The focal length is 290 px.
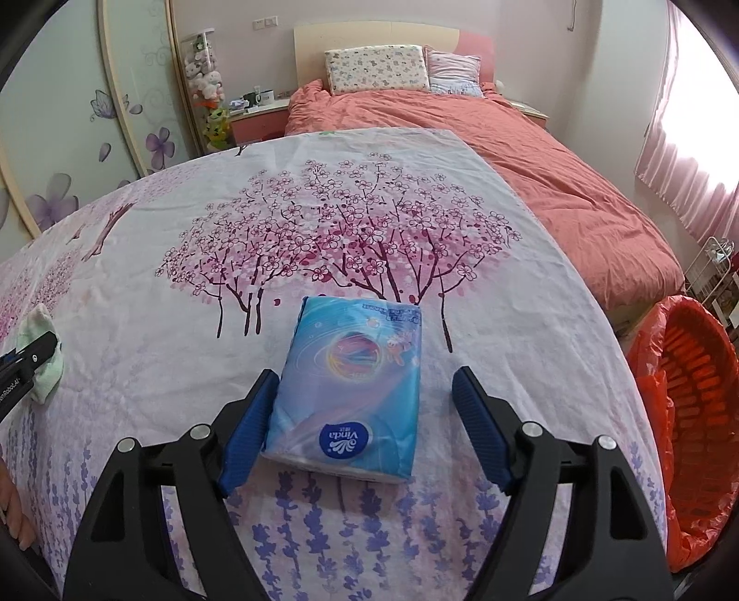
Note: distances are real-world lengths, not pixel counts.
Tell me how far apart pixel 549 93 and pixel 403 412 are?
303.7 cm

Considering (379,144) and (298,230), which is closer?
(298,230)

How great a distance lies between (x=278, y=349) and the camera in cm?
13.0

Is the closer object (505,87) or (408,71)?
(408,71)

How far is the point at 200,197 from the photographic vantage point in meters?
0.221

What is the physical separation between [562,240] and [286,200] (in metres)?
0.634

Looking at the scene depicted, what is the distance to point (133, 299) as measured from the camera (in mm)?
148

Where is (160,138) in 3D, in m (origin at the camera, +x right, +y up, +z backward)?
(-1.282, 0.997, -1.171)

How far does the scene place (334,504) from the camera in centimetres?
8.8

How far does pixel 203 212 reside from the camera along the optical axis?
205mm

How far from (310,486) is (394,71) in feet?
6.625

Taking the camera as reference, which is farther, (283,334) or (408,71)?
(408,71)

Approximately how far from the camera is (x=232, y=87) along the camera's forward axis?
142.4 centimetres

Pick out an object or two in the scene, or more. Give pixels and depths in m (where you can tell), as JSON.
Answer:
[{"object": "red bag", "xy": [693, 393]}, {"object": "coral cover", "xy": [531, 153], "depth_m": 0.941}, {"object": "blue tissue pack", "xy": [360, 333], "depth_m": 0.108}]

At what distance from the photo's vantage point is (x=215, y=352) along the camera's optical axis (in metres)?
0.127

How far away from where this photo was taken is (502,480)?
60 mm

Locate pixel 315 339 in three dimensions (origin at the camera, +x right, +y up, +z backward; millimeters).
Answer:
(-21, -14, -107)
